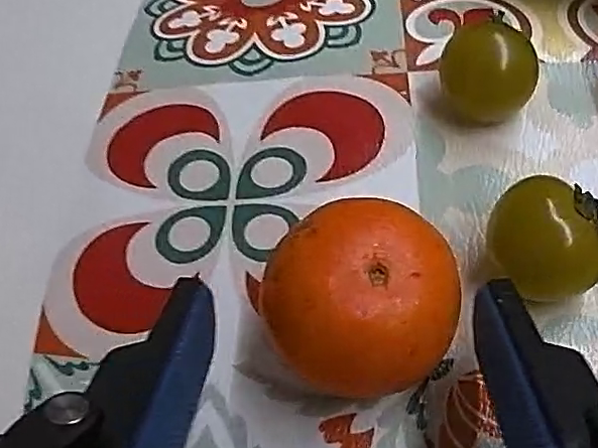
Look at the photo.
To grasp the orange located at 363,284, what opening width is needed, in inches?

1.5in

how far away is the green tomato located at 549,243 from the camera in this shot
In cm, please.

12.3cm

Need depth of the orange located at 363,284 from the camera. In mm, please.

111mm

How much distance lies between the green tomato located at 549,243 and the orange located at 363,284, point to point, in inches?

1.6in

